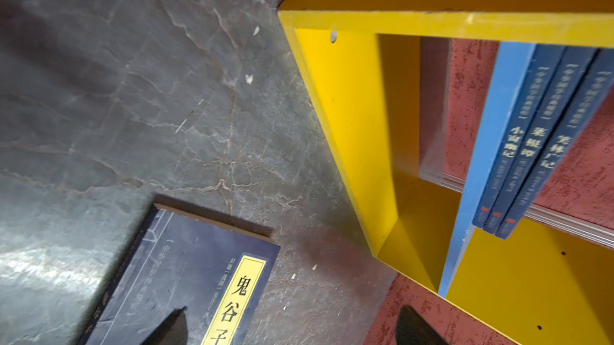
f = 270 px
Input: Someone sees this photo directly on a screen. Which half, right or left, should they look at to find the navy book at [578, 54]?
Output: right
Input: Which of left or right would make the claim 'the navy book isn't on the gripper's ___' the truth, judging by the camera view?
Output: left
